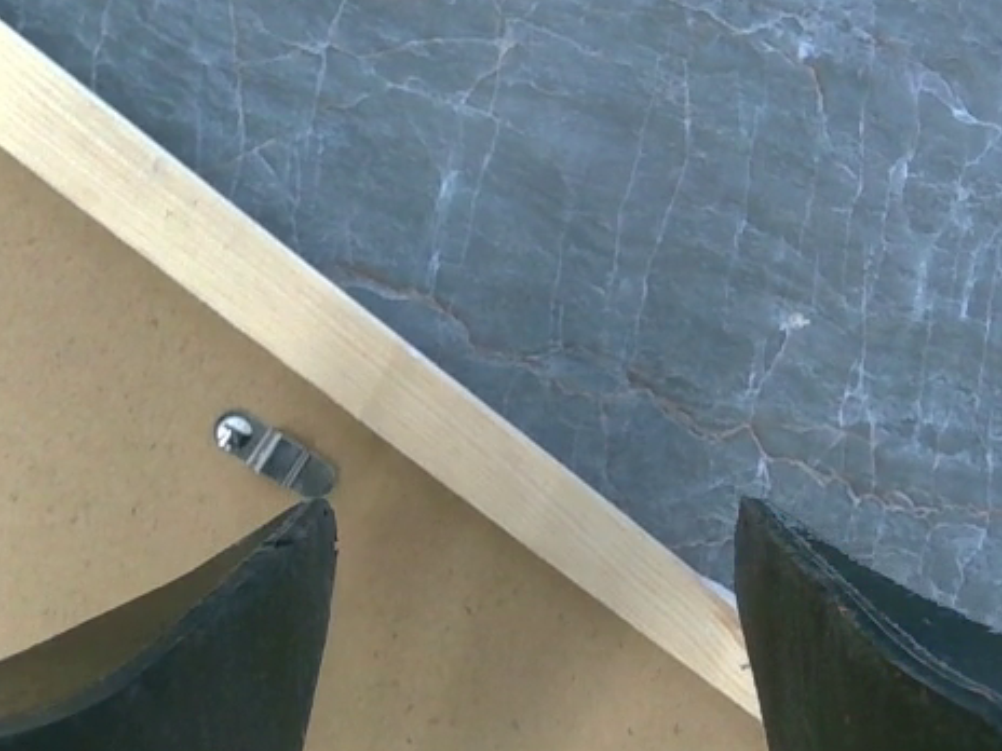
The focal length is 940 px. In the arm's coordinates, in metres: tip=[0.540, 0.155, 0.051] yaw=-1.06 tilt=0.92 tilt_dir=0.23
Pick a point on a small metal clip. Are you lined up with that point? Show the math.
Small metal clip: at (260, 445)
Going straight down, the gripper lands at: (494, 504)
Error right in the image ~ -0.041 m
Error up in the image ~ 0.011 m
Image right, in the arm's axes = (cos(yaw), sin(yaw)) = (cos(-1.06), sin(-1.06)) = (0.489, -0.872)
Image up, in the arm's axes = (-sin(yaw), cos(yaw)) = (0.872, 0.489)
Move = error right * image right + error up * image up = -0.041 * (0.489, -0.872) + 0.011 * (0.872, 0.489) = (-0.010, 0.041) m
Goal = tip + move = (0.540, 0.155) + (-0.010, 0.041) = (0.530, 0.196) m
Length of the move = sqrt((-0.010)**2 + 0.041**2) = 0.042 m
Lined up (within 0.02 m)? 0.042 >= 0.02, so no
